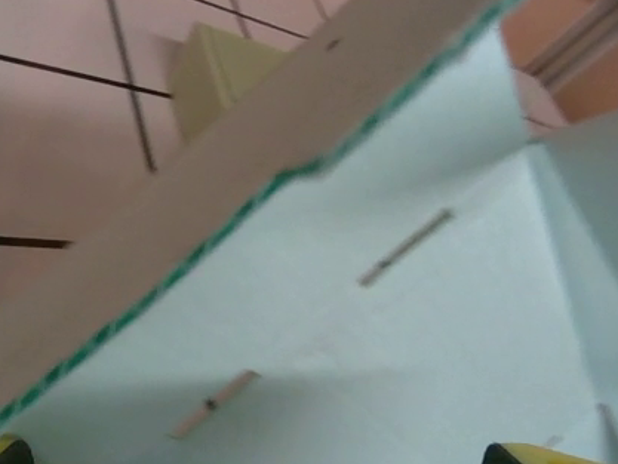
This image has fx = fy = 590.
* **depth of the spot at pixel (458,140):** 92mm
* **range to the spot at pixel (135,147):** 276mm
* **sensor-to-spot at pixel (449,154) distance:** 93mm
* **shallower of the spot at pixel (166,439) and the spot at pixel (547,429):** The spot at pixel (166,439)
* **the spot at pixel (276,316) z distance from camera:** 97mm
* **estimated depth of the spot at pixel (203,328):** 90mm
